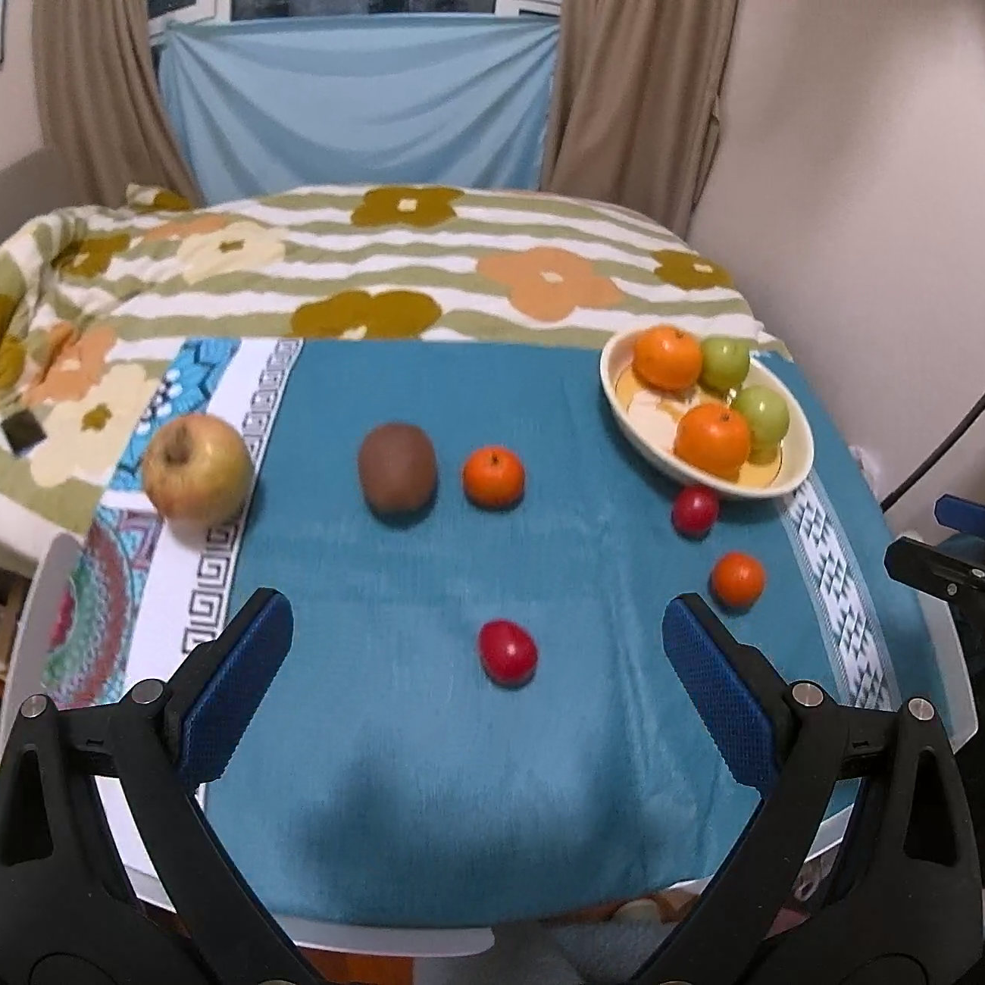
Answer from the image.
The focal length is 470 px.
Prompt: which direction does the yellow apple @ column 197, row 469 have to move sideways to be centered in the pic?
Response: right

Prompt: Would the robot find the small mandarin @ column 494, row 476 narrow enough for its fingers, which open to 2 centimeters? (yes/no)
Response: no

Prompt: Picture-wise, is the red fruit @ column 507, row 650 up or down from the yellow apple @ column 197, row 469?
Response: down

